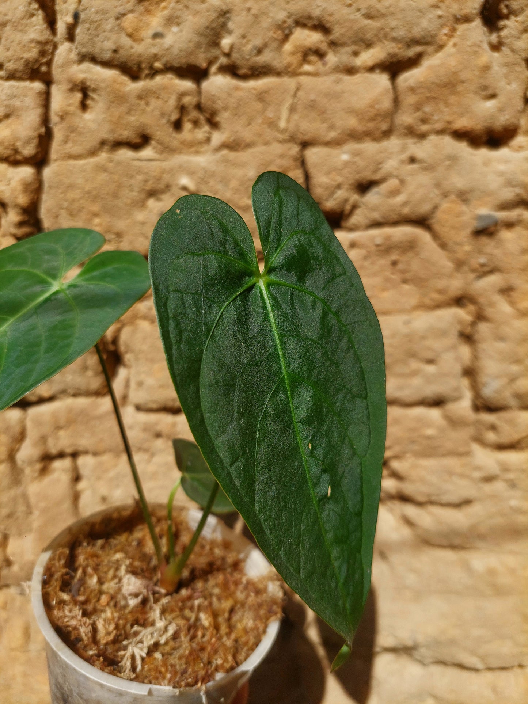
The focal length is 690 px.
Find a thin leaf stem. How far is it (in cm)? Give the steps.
Position in the image: (131, 460)
Edge pixels: (97, 342), (160, 566)
Span in pixels = √((160 − 97)² + (566 − 342)²) = 233 px
Physical span ≈ 12.8 cm
Distance = focal length × physical span / span in pixels = 690 × 12.8 / 233 = 37.9 cm
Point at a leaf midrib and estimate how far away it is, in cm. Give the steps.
Position in the image: (297, 433)
Edge pixels: (260, 279), (348, 617)
Span in pixels = √((348 − 260)² + (617 − 279)²) = 349 px
Physical span ≈ 14.8 cm
Distance = focal length × physical span / span in pixels = 690 × 14.8 / 349 = 29.3 cm
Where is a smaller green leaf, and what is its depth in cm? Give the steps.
Position in the image: (198, 476)
Edge pixels: (174, 439), (221, 512)
Span in pixels = √((221 − 174)² + (512 − 439)²) = 87 px
Physical span ≈ 5.1 cm
Distance = focal length × physical span / span in pixels = 690 × 5.1 / 87 = 40.4 cm
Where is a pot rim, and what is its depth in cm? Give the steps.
Position in the image: (115, 680)
Edge pixels: (31, 589), (259, 663)
Span in pixels = √((259 − 31)² + (663 − 589)²) = 240 px
Physical span ≈ 12.3 cm
Distance = focal length × physical span / span in pixels = 690 × 12.3 / 240 = 35.4 cm
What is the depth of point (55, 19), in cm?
41.5
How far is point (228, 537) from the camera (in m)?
0.426
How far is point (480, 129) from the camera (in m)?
0.431
